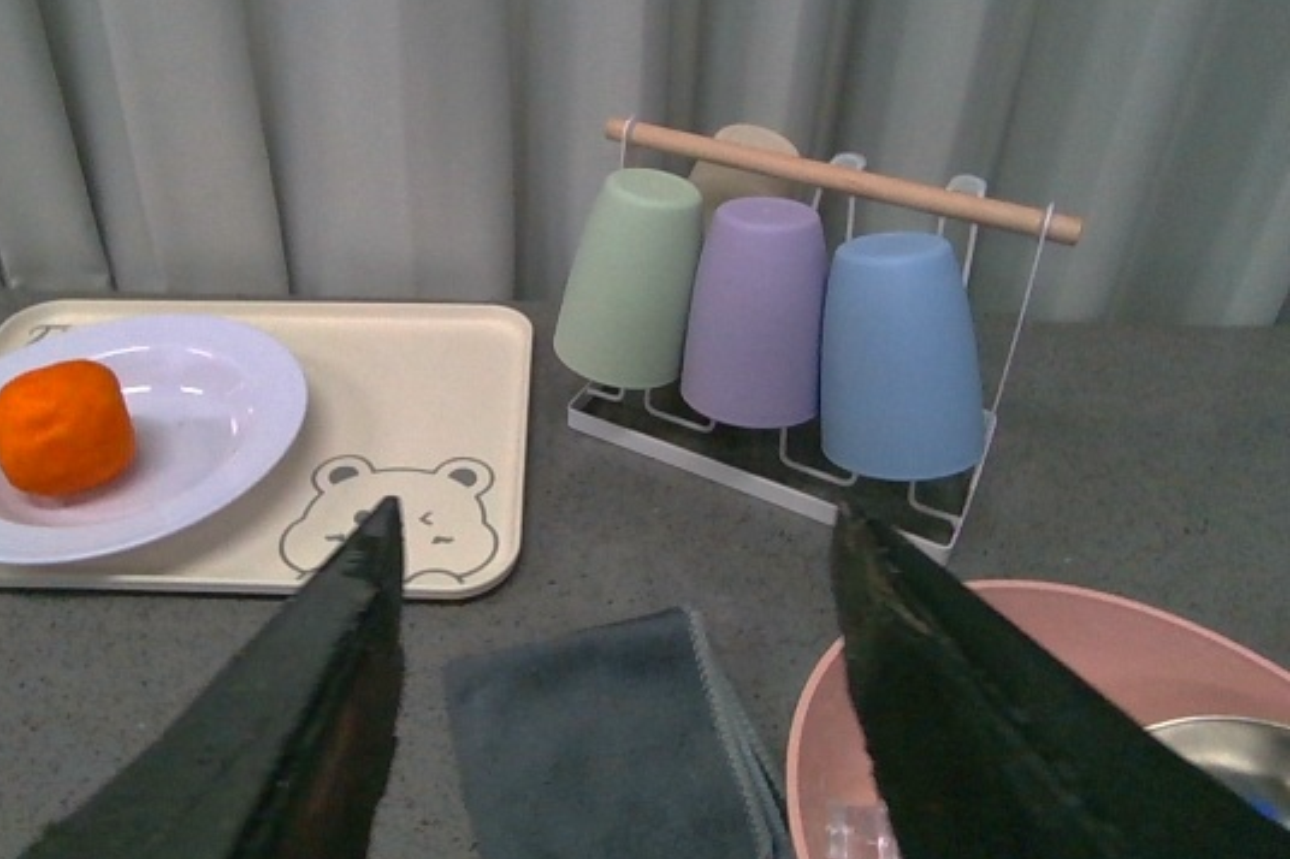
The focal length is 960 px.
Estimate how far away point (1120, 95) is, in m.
0.63
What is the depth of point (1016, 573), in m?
0.49
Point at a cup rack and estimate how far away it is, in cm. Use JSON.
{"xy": [778, 467], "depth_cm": 54.7}
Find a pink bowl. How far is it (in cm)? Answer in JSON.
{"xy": [1163, 667], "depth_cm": 33.8}
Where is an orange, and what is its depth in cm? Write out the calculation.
Position in the image: (63, 431)
Endpoints: (41, 369), (78, 489)
Span in pixels = √((78 - 41)² + (489 - 369)²) = 126 px
Actual span ≈ 6.8 cm
Distance from the camera = focal length · actual span / span in pixels = 960 · 6.8 / 126 = 51.8 cm
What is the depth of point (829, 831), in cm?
32.6
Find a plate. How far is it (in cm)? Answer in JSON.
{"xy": [212, 388], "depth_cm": 62.6}
